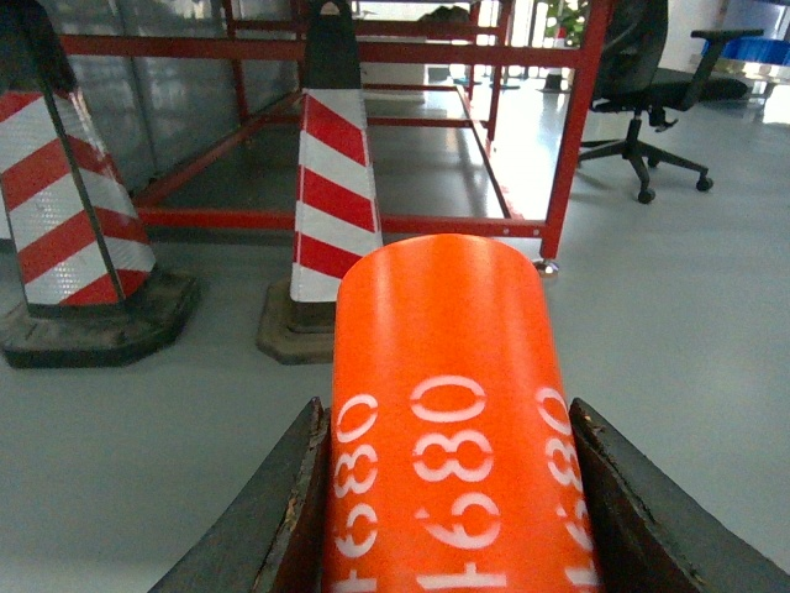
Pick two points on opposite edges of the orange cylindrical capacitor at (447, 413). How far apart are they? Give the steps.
Actual size ≈ 4.1 cm
Edge pixels: (331, 413), (568, 413)
Apparent size = 568 - 331 = 237 px
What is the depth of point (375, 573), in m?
0.075
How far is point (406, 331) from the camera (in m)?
0.082
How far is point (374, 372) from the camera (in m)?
0.084
